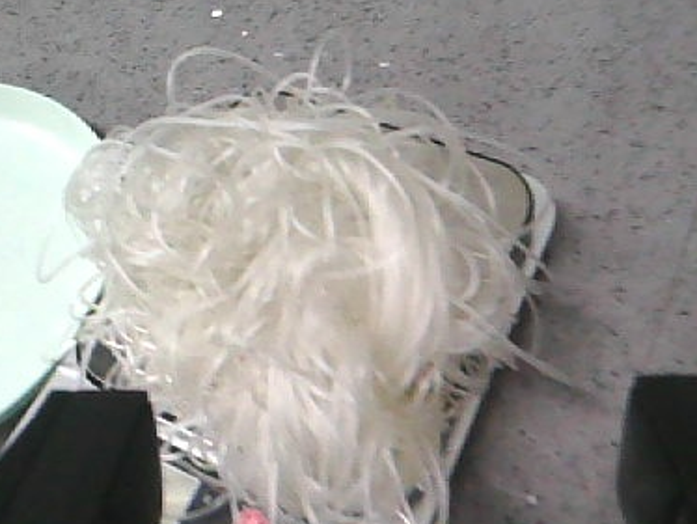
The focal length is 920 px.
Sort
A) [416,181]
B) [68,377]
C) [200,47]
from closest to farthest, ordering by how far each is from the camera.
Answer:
[416,181]
[68,377]
[200,47]

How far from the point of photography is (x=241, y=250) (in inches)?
11.27

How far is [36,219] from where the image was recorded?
401mm

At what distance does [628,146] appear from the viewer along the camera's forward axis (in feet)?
1.299

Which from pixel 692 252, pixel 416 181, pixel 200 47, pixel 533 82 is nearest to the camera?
pixel 416 181

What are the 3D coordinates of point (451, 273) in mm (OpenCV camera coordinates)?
(33, 4, 293)

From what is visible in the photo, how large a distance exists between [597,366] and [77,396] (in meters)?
0.274

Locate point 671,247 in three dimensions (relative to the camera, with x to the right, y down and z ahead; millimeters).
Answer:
(131, -6, 370)

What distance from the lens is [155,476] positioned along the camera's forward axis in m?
0.108

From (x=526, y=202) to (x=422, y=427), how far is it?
0.349 feet

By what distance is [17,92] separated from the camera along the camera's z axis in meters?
0.417

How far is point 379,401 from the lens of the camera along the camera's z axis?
265 mm

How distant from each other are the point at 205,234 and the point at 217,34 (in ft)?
0.624

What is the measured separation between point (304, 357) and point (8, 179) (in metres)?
0.213

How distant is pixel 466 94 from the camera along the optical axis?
0.419 metres

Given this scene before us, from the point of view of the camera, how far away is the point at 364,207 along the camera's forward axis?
27.1 centimetres

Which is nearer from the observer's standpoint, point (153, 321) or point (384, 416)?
point (384, 416)

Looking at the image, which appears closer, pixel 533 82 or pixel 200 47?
pixel 533 82

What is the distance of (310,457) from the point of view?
0.264m

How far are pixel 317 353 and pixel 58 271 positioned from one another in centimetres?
16.7

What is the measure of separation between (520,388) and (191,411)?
0.125 metres

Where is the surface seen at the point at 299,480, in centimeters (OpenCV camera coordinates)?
(-1.4, 6.3, 27.1)

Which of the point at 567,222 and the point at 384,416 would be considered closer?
the point at 384,416
